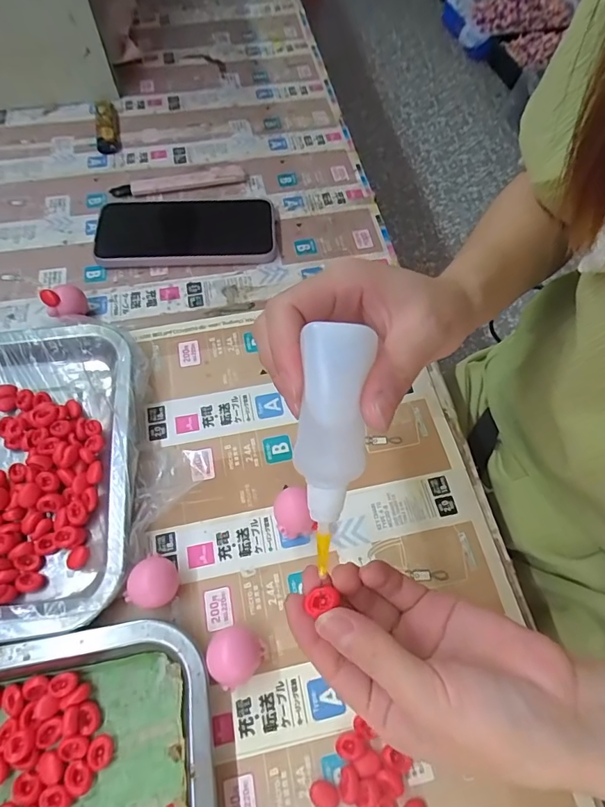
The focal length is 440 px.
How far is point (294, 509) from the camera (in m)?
0.28
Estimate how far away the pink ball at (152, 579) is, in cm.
27.3
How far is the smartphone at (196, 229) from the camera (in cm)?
40.7
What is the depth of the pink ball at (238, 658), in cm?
25.5
